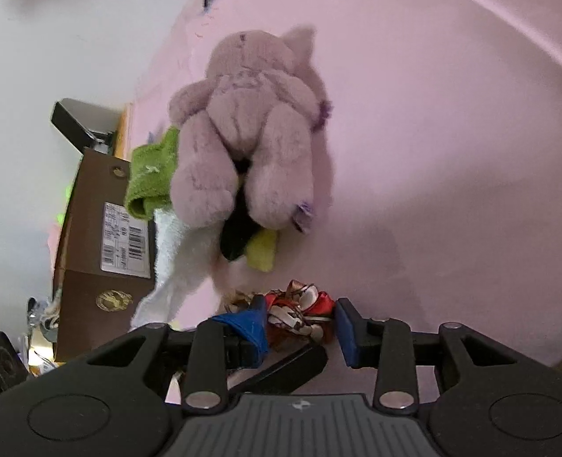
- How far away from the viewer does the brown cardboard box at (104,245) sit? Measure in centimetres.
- approx. 32.6 centimetres
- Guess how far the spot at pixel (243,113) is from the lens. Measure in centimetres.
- approx. 17.8 centimetres
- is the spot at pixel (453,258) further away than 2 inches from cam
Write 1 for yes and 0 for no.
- 1
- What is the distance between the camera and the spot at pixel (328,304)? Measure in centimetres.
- approx. 14.8 centimetres
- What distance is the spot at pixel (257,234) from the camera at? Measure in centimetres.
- approx. 20.4 centimetres
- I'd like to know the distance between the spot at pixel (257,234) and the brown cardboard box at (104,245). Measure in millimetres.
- approx. 218 millimetres
